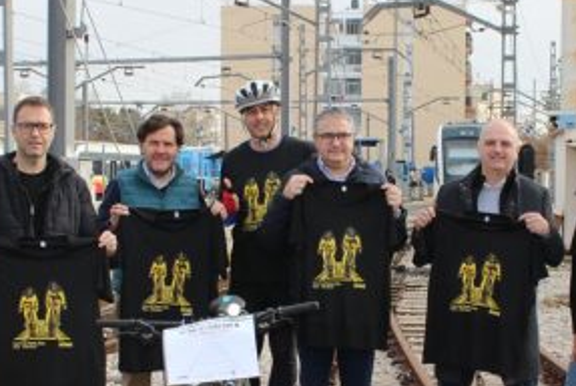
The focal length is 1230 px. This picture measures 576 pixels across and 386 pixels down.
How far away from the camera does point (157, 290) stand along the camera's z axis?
6341 mm

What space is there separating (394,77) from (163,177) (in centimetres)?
3819

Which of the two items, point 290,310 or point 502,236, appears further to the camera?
point 502,236

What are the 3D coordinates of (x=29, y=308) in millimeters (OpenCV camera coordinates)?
(-1282, 573, 6094)

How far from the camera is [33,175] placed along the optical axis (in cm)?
626

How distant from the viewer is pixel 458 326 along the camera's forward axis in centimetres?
620

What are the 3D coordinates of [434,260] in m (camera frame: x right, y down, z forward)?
(0.76, 0.35, 6.32)

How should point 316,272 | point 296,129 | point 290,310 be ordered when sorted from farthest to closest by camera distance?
point 296,129 > point 316,272 > point 290,310

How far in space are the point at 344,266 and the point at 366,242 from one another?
0.55ft

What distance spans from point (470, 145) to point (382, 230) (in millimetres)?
30559

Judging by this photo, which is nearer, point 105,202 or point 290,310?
point 290,310

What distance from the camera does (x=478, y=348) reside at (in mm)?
6137

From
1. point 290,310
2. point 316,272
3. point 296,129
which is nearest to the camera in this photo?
point 290,310

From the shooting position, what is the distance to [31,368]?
6056 millimetres

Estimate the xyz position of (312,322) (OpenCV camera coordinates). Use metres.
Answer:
(0.12, 0.65, 6.12)

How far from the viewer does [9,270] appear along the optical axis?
239 inches

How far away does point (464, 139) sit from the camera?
3635 centimetres

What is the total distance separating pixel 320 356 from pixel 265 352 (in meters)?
7.05

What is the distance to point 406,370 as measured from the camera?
11.5 meters

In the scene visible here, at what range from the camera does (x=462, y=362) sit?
617cm

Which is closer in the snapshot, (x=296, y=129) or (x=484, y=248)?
(x=484, y=248)

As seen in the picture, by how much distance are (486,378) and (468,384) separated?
212 inches

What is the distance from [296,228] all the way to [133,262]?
873 millimetres
